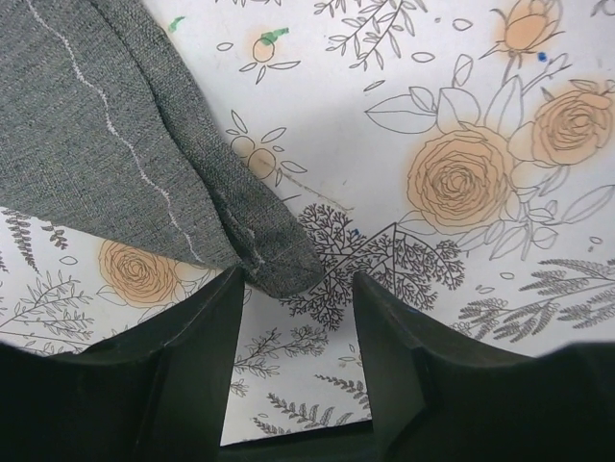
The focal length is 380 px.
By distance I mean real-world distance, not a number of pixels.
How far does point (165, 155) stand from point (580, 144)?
0.512ft

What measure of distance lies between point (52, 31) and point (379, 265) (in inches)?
6.22

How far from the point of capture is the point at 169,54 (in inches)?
5.54

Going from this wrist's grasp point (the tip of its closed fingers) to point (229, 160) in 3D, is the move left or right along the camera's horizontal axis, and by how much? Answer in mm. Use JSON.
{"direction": "left", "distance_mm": 27}

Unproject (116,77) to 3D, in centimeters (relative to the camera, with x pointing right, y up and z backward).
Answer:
(-7.1, 6.1, -14.4)

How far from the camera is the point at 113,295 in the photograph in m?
0.186

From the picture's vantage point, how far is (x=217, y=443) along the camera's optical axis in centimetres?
11.0

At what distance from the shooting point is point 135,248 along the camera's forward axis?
0.174 meters

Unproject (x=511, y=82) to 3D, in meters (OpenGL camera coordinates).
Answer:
(0.074, 0.053, -0.131)

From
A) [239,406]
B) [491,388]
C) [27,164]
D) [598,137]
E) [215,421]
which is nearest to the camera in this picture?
[491,388]

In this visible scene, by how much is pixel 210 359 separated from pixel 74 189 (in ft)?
0.362

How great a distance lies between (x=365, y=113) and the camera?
141mm

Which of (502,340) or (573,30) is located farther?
(502,340)

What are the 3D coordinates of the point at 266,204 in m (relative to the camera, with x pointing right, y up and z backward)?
(-0.014, 0.012, -0.157)

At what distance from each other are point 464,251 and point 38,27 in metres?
0.188

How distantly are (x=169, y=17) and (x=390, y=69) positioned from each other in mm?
83

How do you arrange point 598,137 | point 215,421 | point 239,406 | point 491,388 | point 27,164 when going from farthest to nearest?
point 239,406, point 27,164, point 598,137, point 215,421, point 491,388

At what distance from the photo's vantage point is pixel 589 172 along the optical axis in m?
0.138

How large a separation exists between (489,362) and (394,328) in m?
0.027

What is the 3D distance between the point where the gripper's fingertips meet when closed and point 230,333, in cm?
3.6

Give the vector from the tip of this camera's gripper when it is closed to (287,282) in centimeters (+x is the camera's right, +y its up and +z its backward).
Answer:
(-0.4, -0.3, -1.9)

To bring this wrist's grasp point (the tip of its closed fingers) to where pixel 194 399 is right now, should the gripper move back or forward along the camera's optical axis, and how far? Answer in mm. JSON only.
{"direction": "back", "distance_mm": 65}

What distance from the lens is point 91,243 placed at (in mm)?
177

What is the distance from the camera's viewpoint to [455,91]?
0.441 ft

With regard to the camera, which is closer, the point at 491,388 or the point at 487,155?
the point at 491,388

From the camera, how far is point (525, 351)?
168mm
